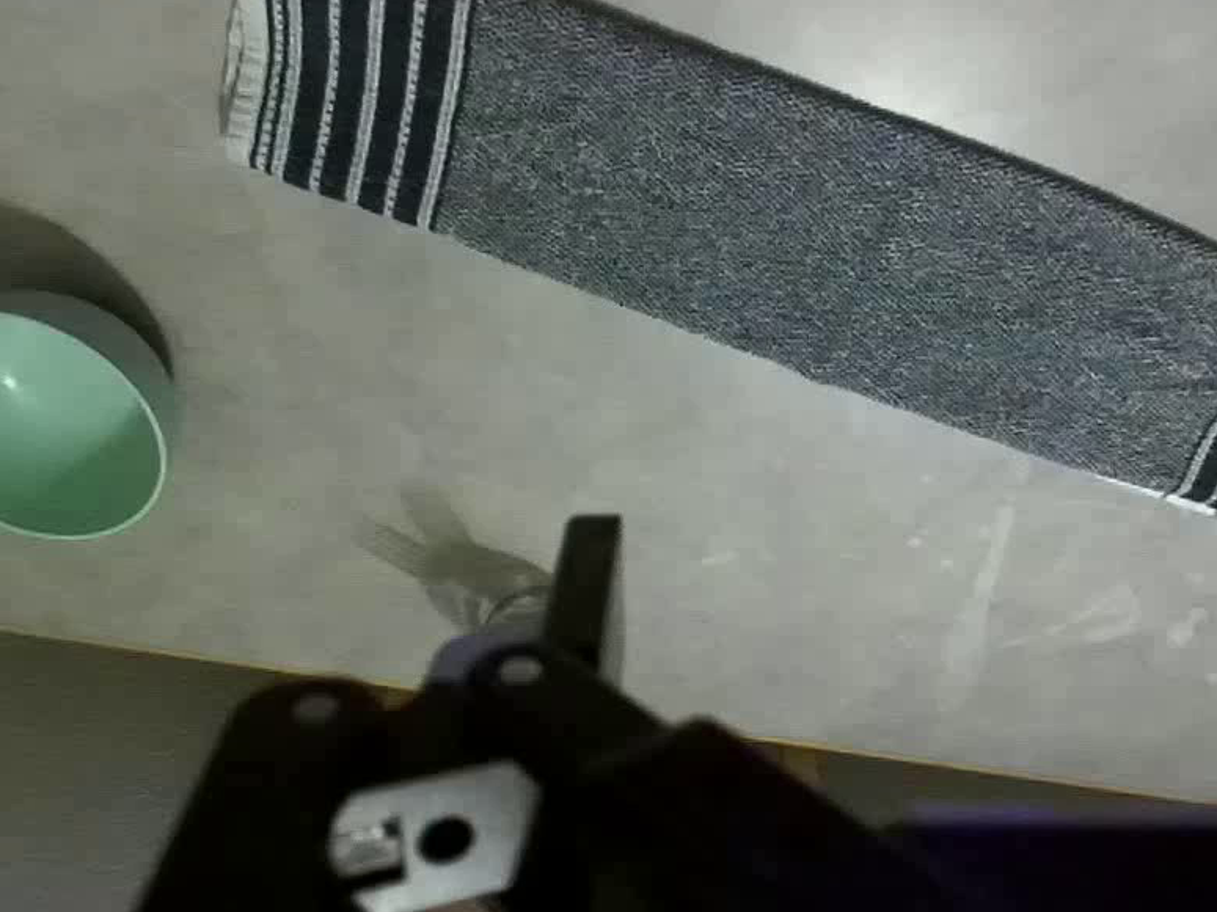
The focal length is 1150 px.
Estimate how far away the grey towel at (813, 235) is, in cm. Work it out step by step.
Physical size ~ 14.9 cm
Endpoints: (769, 356), (861, 104)
Size in pixels = sqrt((861 - 769)**2 + (356 - 104)**2) = 268 px
Distance from the camera = focal length * physical size / size in pixels = 1150 * 14.9 / 268 = 63.9 cm
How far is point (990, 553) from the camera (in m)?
0.761
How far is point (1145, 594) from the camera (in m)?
0.780
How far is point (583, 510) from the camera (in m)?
0.752
